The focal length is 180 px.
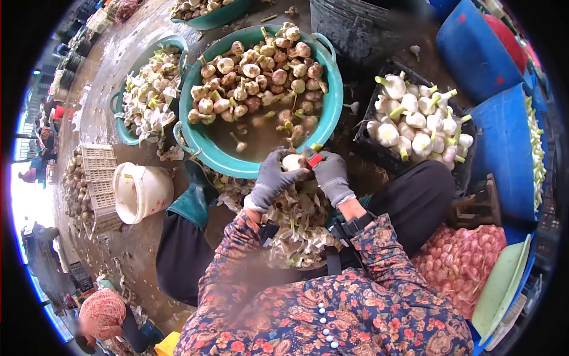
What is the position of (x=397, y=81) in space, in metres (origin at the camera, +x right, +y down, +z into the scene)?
(0.294, -0.269, 0.379)

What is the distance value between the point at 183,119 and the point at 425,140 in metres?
0.74

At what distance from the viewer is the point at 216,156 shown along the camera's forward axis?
0.55m

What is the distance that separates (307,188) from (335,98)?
12.31 inches

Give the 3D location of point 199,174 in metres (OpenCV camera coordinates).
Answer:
(-0.360, -0.022, 0.664)

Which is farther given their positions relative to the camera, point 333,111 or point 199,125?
point 199,125

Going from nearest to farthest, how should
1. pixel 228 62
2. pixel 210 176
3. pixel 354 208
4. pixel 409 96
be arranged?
pixel 354 208
pixel 409 96
pixel 228 62
pixel 210 176

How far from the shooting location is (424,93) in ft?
1.31

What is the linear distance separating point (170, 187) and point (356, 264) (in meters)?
0.79

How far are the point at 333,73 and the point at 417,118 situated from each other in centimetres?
28.0

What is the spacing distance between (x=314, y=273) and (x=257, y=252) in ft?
1.05

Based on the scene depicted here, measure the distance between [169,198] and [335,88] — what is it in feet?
2.64

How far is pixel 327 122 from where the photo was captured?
0.51m

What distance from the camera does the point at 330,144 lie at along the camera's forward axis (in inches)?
25.65

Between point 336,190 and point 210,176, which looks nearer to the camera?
point 336,190

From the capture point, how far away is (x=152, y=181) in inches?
22.19

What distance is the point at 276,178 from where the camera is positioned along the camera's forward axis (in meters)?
0.37

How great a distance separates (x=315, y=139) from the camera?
55.3 cm

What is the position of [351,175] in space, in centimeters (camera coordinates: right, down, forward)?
(23.2, -1.7, 65.6)

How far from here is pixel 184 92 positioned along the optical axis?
0.51m

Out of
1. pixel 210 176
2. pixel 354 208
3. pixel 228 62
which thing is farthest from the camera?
pixel 210 176

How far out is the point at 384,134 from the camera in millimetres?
427

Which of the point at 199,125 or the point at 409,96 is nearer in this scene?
the point at 409,96
